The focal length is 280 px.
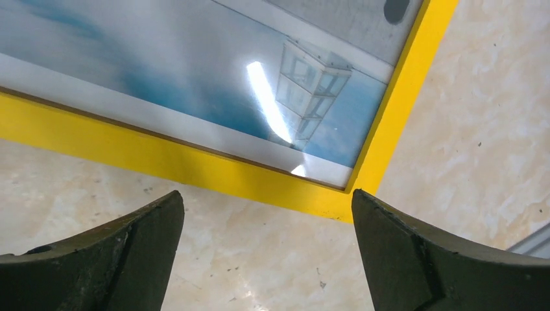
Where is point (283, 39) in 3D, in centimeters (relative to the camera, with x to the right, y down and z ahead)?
(0.5, -7.2, 17.1)

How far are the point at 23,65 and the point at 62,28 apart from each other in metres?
0.027

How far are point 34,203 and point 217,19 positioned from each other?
0.478 feet

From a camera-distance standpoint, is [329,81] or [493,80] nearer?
[329,81]

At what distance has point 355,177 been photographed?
210mm

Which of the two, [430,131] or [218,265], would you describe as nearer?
[218,265]

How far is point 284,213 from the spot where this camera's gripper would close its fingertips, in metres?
0.058

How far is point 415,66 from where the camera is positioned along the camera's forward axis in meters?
0.198

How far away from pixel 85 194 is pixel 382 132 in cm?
19.8

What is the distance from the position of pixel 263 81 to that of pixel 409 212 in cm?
16.5

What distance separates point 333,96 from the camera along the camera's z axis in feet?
0.622

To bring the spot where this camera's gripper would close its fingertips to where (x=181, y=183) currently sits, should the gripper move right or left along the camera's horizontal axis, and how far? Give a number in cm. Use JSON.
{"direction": "left", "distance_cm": 5.5}

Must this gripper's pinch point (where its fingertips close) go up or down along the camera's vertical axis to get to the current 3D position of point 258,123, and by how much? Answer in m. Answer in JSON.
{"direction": "up", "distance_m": 0.042}

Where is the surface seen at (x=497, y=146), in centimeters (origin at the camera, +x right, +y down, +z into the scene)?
(19.6, -1.0, 24.4)

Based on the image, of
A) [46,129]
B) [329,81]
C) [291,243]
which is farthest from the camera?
[291,243]

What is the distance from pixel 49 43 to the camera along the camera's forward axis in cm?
13.9

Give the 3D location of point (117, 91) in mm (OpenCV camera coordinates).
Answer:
(-87, -36, 153)

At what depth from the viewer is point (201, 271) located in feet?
0.641

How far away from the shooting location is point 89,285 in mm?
71

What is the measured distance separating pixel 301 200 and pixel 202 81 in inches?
4.11

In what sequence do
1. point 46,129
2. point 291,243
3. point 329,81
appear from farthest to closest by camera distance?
1. point 291,243
2. point 329,81
3. point 46,129

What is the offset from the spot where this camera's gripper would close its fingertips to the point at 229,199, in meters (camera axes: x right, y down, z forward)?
(-0.026, 0.008, 0.039)

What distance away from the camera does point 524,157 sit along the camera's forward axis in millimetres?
257

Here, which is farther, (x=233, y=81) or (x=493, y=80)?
(x=493, y=80)

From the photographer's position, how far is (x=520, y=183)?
26.5 centimetres

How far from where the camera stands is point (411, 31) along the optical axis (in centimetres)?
19.3

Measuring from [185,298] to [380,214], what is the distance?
6.18 inches
